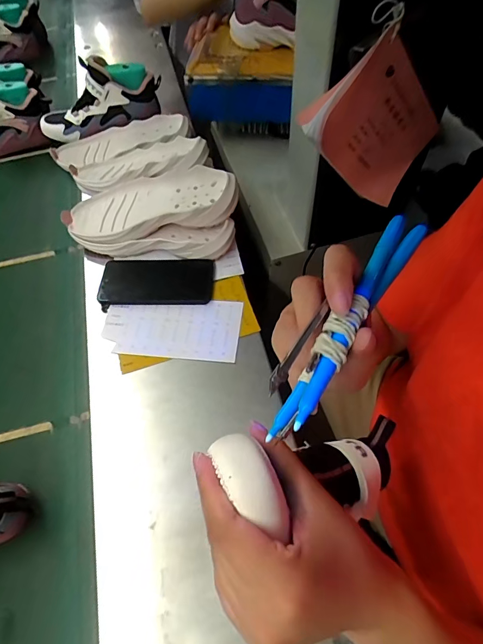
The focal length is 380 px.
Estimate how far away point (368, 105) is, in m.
0.449
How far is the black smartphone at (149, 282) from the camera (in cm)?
56.3
